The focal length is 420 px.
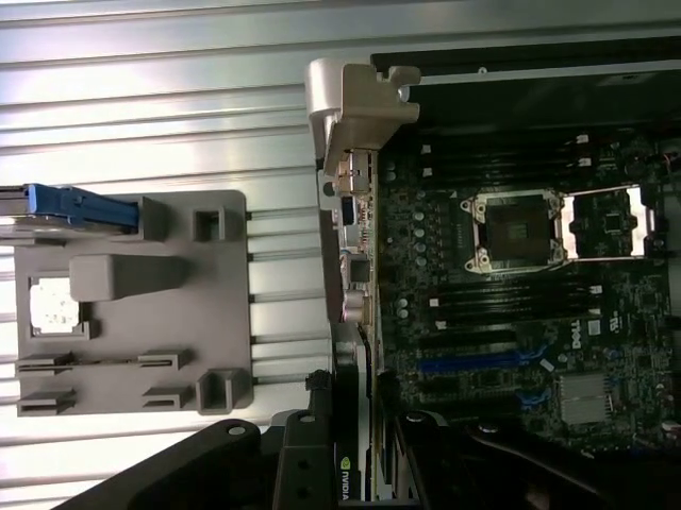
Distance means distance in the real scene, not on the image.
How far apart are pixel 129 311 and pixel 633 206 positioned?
45.3 centimetres

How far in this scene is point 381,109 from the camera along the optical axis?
0.127m

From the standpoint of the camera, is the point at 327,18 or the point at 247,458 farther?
the point at 327,18

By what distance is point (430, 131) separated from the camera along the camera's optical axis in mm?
360

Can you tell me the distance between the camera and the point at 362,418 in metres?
0.138

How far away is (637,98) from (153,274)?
393mm

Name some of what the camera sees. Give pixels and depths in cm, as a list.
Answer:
- gpu (347, 425): 13.8 cm

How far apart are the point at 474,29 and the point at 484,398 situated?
1.149ft

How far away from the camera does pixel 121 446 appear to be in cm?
40.2

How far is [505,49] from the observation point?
23.4cm

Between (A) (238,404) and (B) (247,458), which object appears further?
(A) (238,404)

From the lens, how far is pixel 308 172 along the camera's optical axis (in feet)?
1.315

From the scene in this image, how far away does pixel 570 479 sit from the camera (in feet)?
0.264

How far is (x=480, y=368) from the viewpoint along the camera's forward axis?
1.261ft

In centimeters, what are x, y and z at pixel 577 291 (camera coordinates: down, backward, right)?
(2.9, -38.4, 21.9)

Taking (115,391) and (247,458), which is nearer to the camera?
(247,458)

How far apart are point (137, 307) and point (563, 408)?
1.337 feet

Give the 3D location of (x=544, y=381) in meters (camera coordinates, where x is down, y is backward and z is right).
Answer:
(0.113, -0.387, 0.191)
